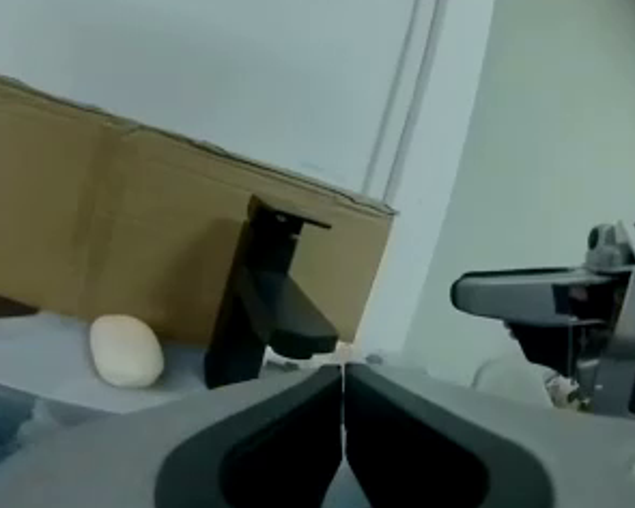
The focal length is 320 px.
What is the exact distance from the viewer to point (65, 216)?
0.267m

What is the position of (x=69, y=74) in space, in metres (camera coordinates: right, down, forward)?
(-0.258, -0.173, 0.261)

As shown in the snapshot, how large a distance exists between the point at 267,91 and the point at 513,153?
0.724 m

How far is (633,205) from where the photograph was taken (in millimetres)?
1113

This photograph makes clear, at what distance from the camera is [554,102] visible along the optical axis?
773 millimetres

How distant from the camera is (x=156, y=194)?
0.292m

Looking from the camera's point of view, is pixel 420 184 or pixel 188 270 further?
pixel 420 184

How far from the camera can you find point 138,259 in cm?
30.0

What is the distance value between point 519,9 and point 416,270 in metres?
0.858

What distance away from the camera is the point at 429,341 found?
78.0 cm

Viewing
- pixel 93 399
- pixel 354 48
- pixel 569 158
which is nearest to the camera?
pixel 93 399

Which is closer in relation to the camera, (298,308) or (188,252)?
(298,308)

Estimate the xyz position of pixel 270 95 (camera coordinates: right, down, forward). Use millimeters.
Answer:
(-56, -176, 337)

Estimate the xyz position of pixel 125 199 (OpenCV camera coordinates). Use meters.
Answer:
(-0.181, -0.047, 0.283)

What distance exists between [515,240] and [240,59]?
848 millimetres

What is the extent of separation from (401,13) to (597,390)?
47.3 cm

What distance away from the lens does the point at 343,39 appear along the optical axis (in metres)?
0.347

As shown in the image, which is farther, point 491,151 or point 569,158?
point 569,158

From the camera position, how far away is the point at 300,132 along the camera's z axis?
0.358 meters

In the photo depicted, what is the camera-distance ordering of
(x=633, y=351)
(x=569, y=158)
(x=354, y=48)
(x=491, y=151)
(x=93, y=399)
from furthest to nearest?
(x=569, y=158)
(x=491, y=151)
(x=354, y=48)
(x=93, y=399)
(x=633, y=351)

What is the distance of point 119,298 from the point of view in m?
0.301

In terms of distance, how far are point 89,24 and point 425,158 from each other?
1.379 ft

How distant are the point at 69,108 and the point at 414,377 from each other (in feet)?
1.135
